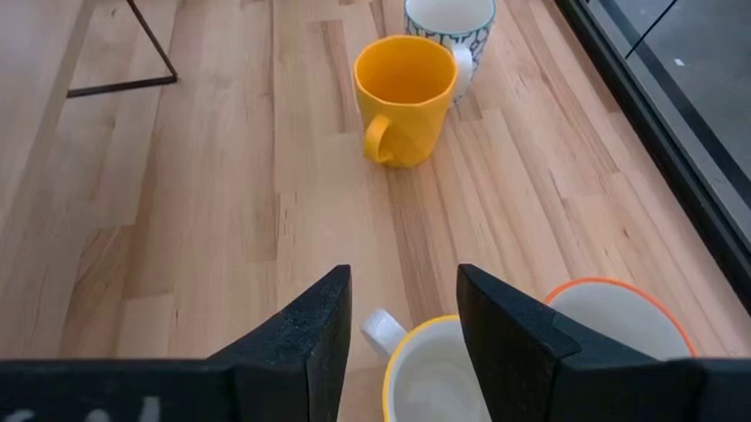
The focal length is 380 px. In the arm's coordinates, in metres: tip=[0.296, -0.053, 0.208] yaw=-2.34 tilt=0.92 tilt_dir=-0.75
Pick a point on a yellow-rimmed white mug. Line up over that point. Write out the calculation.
Yellow-rimmed white mug: at (431, 386)
Going straight down, the gripper lands at: (403, 356)
Offset right in the picture ≈ 0.019 m
Offset up in the picture ≈ -0.008 m
Picture right, in the arm's axes = (cos(yaw), sin(yaw)) = (cos(-2.34), sin(-2.34)) = (-0.696, -0.718)
Picture up, in the arm's axes = (-sin(yaw), cos(yaw)) = (0.718, -0.696)
Move = offset right × picture right + offset up × picture up = 0.019 × (-0.696, -0.718) + (-0.008) × (0.718, -0.696) = (-0.019, -0.008) m
Goal = tip + move = (0.296, -0.053) + (-0.019, -0.008) = (0.277, -0.061) m
Length of the move = √((-0.019)² + (-0.008)²) = 0.021 m
Already lined up (within 0.02 m)? 0.021 ≥ 0.02, so no
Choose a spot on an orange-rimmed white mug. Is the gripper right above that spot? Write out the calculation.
Orange-rimmed white mug: at (599, 300)
Going straight down, the gripper lands at: (403, 356)
Offset right in the picture ≈ 0.119 m
Offset up in the picture ≈ 0.032 m
Picture right, in the arm's axes = (cos(yaw), sin(yaw)) = (cos(-2.34), sin(-2.34)) = (-0.696, -0.718)
Picture up, in the arm's axes = (-sin(yaw), cos(yaw)) = (0.718, -0.696)
Move = offset right × picture right + offset up × picture up = 0.119 × (-0.696, -0.718) + 0.032 × (0.718, -0.696) = (-0.060, -0.108) m
Goal = tip + move = (0.296, -0.053) + (-0.060, -0.108) = (0.236, -0.161) m
Length of the move = √((-0.060)² + (-0.108)²) = 0.124 m
Lined up (within 0.02 m)? 0.124 ≥ 0.02, so no
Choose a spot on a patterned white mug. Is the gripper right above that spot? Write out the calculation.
Patterned white mug: at (450, 21)
Going straight down, the gripper lands at: (403, 356)
Offset right in the picture ≈ 0.055 m
Offset up in the picture ≈ 0.297 m
Picture right, in the arm's axes = (cos(yaw), sin(yaw)) = (cos(-2.34), sin(-2.34)) = (-0.696, -0.718)
Picture up, in the arm's axes = (-sin(yaw), cos(yaw)) = (0.718, -0.696)
Move = offset right × picture right + offset up × picture up = 0.055 × (-0.696, -0.718) + 0.297 × (0.718, -0.696) = (0.175, -0.246) m
Goal = tip + move = (0.296, -0.053) + (0.175, -0.246) = (0.471, -0.299) m
Length of the move = √(0.175² + (-0.246)²) = 0.302 m
Lined up (within 0.02 m)? 0.302 ≥ 0.02, so no
